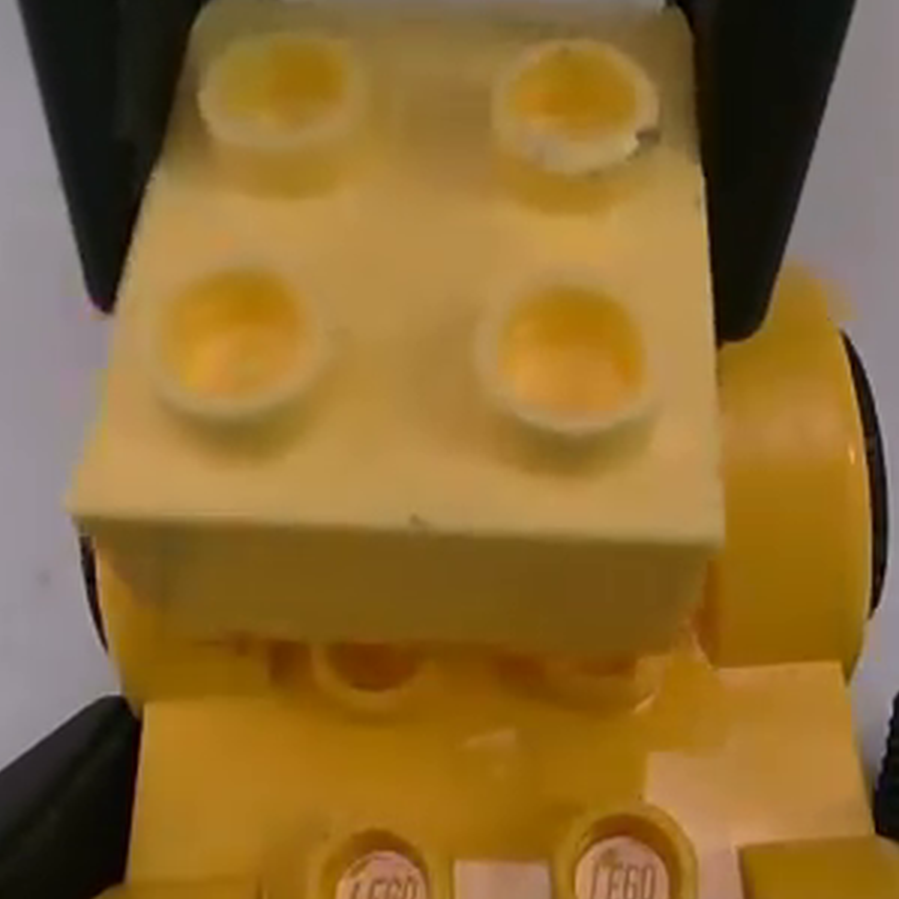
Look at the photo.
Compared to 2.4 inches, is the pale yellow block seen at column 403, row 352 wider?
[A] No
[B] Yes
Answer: [A]
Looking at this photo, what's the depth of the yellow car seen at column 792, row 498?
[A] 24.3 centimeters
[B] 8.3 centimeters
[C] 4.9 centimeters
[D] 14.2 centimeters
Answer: [B]
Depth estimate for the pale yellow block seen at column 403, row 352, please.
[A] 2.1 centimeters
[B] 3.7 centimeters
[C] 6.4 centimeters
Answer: [C]
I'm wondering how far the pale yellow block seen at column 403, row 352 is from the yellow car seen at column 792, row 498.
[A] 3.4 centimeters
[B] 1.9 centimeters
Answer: [A]
